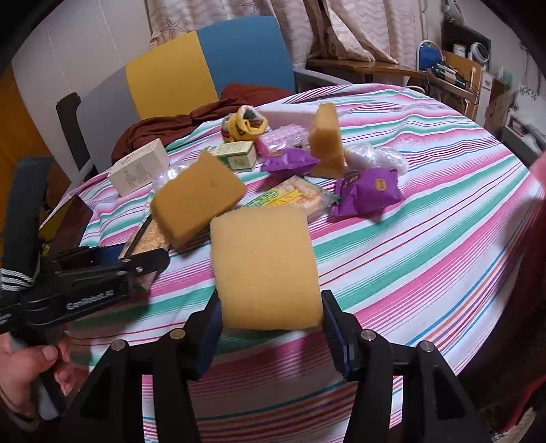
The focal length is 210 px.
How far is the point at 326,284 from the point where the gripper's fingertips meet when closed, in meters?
0.041

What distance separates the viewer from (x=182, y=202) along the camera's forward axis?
0.169m

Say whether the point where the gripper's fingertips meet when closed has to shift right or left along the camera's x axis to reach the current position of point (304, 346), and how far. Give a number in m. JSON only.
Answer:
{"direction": "right", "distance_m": 0.020}

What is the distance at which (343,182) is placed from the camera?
7.36 inches

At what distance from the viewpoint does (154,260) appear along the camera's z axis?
164 millimetres

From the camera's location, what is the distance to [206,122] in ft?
1.181

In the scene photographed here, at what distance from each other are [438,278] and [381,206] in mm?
77

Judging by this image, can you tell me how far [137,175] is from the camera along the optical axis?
272 mm

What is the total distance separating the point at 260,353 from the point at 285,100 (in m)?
0.443

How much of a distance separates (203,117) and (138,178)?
0.197 m

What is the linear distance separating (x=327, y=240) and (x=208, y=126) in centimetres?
34.0

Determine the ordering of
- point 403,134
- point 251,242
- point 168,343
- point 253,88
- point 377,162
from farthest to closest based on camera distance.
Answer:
point 253,88 → point 403,134 → point 377,162 → point 251,242 → point 168,343

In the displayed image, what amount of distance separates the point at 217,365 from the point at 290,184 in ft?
0.534

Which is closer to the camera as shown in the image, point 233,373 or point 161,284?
point 233,373

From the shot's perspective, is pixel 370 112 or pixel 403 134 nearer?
pixel 403 134

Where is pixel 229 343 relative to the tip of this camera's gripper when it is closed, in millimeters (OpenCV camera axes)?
(-31, 37, 2)

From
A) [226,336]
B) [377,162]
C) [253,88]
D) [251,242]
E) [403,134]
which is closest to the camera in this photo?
[251,242]

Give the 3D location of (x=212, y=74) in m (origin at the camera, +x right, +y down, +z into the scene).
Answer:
(-0.263, -0.727, 0.692)

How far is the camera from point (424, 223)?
15.6 cm

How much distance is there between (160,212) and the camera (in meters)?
0.164

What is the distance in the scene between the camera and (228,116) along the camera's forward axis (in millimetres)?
255

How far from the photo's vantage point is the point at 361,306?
12.9 centimetres

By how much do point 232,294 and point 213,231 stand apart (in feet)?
0.126

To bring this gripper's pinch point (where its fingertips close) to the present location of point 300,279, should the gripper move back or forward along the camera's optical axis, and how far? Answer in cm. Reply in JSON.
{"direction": "back", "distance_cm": 2.8}

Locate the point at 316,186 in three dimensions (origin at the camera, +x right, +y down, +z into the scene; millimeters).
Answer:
(39, -46, 179)

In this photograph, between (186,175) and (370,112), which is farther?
(370,112)

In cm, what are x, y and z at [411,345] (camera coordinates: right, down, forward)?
(9.2, 7.1, 10.3)
